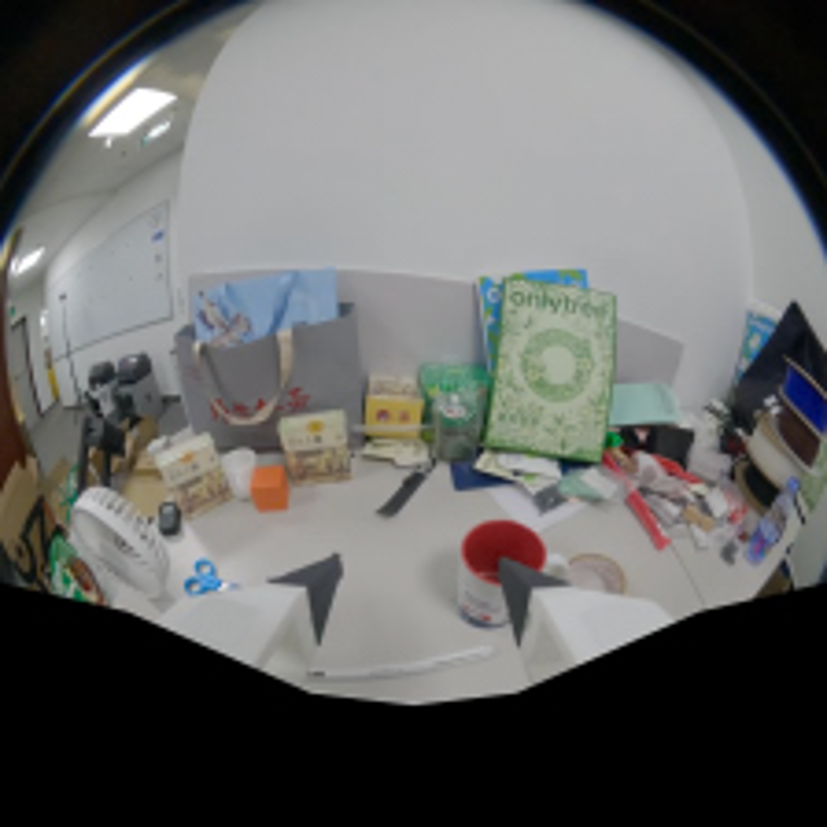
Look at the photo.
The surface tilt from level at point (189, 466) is 88°.
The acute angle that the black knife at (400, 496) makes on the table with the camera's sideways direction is 59°.
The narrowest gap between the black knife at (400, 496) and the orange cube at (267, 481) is 13.3cm.
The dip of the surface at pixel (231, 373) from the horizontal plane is 89°.
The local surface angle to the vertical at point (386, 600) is 90°.
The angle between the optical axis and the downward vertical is 61°.
